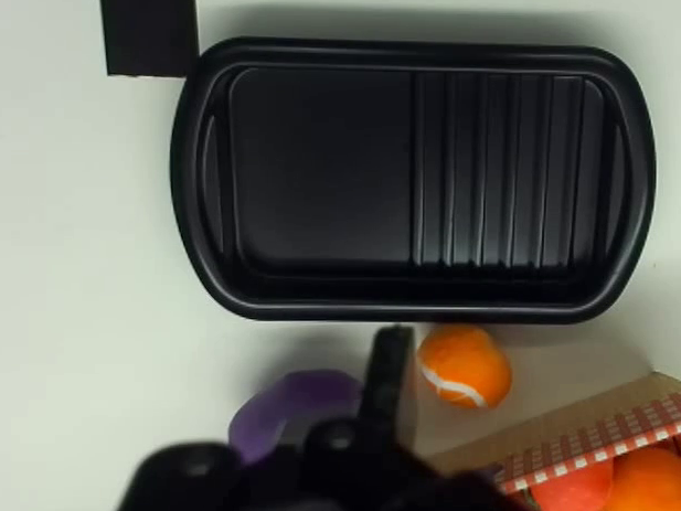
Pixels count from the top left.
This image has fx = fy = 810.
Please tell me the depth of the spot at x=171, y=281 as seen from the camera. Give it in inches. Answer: about 19.5 in
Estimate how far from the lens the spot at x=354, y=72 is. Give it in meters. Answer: about 0.437 m
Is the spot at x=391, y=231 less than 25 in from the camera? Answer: yes
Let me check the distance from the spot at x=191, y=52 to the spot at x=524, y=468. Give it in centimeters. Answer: about 28.4 cm
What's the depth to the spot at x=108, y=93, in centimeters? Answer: about 46.4 cm
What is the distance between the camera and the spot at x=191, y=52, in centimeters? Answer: about 45.1 cm
